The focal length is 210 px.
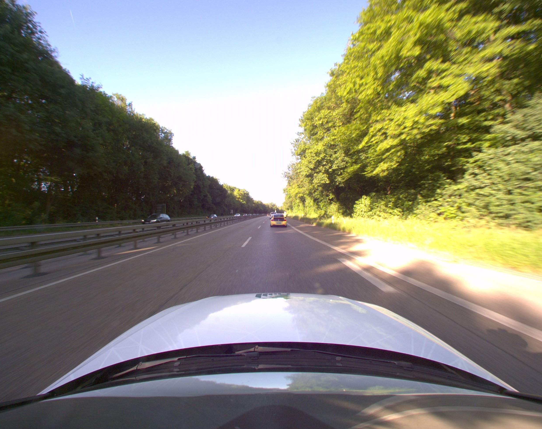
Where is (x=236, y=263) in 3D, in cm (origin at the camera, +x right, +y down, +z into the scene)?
(-105, 147, 652)

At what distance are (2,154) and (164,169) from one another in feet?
67.4

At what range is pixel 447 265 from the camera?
606 centimetres

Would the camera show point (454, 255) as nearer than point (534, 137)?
Yes

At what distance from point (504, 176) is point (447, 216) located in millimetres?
3422

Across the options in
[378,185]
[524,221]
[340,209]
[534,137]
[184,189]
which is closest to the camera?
[524,221]

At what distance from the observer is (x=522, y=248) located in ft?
18.3

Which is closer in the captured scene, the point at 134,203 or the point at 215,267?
the point at 215,267

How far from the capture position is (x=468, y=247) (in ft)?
22.4

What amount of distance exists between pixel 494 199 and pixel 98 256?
52.4 feet

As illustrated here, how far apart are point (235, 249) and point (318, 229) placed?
1173 centimetres

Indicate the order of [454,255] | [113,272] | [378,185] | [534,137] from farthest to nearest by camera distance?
[378,185]
[534,137]
[454,255]
[113,272]

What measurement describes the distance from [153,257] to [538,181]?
45.5 ft

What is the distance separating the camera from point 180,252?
8353mm

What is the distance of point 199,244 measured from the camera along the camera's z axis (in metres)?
10.5

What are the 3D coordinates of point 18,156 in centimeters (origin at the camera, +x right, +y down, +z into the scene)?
(-2504, -569, 2088)

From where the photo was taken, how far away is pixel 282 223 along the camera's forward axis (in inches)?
858

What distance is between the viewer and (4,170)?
65.2ft

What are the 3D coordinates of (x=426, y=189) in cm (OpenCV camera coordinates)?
(967, -150, 1328)

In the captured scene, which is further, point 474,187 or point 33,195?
point 33,195

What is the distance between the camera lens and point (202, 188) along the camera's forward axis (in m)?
65.8

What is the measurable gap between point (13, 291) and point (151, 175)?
32.1 meters

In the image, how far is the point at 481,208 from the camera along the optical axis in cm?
1003
